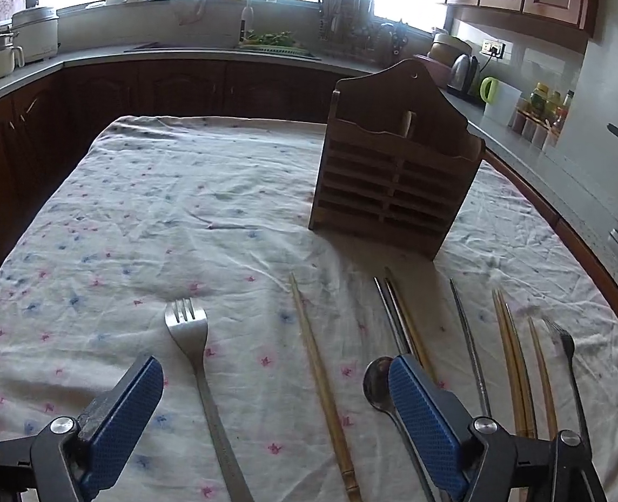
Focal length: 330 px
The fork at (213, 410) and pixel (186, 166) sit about 0.32 m from each other.
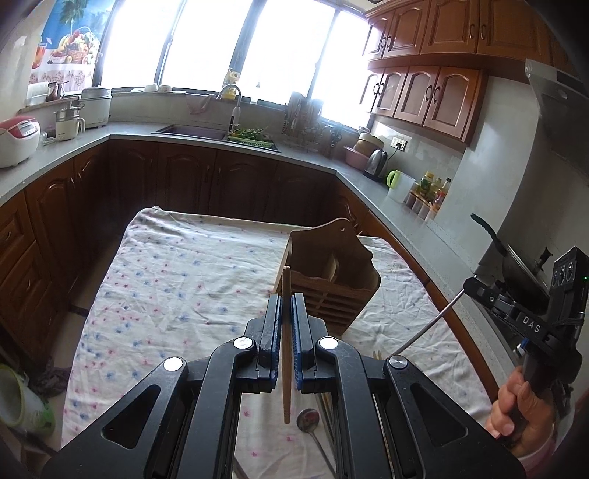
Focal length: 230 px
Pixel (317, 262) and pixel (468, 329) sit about 0.48 m from each other.
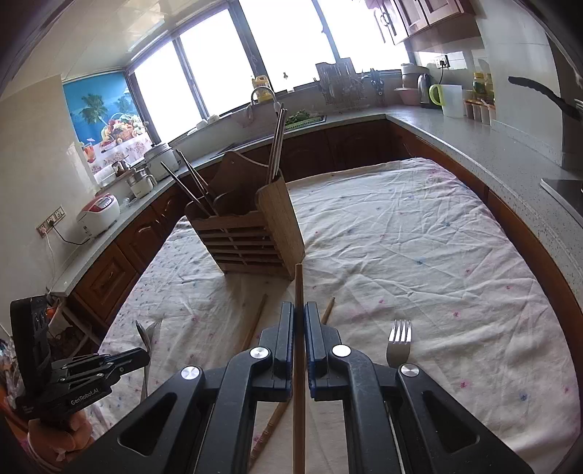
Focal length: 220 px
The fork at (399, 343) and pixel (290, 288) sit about 0.17 m from each other.
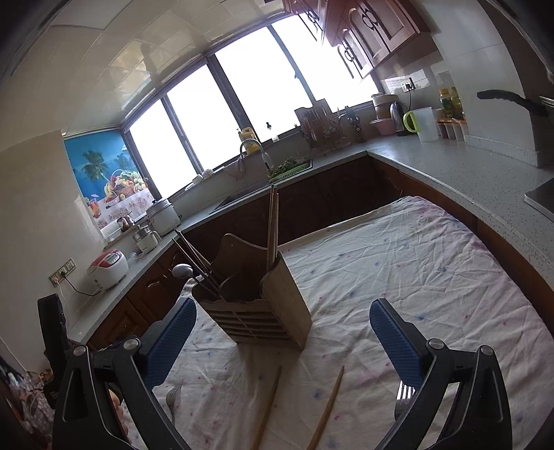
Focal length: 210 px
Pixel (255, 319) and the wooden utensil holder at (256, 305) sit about 0.04 m from each other.
